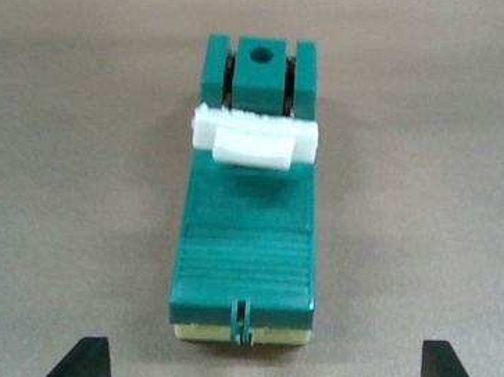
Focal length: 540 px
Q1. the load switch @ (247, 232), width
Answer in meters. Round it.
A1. 0.04 meters.

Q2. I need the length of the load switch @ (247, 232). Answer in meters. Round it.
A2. 0.11 meters.

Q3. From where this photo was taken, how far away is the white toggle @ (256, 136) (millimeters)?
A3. 173 millimeters.

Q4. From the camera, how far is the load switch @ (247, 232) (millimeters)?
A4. 172 millimeters.

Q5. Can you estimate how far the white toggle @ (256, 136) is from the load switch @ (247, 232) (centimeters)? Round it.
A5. 3 centimeters.

